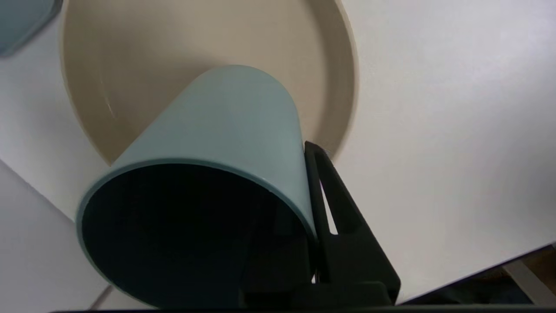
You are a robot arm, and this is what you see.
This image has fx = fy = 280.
What's nearer the camera in this picture, the spot at column 434, row 278 or the plate located at column 174, row 39?
The plate located at column 174, row 39.
What's nearer the camera in this picture, the spot at column 80, row 136 or the spot at column 555, row 162?
The spot at column 555, row 162.
Tell me how far into the scene the spot at column 285, row 80 sits, measured from the camera.
About 218 mm.
Camera distance of the spot at column 505, row 167?
About 231 mm.
how far apart the plate located at column 174, row 39 and the spot at column 80, row 136
About 142 mm.
Could you estimate how far the spot at column 475, row 182 is from the camera?
About 237 mm.
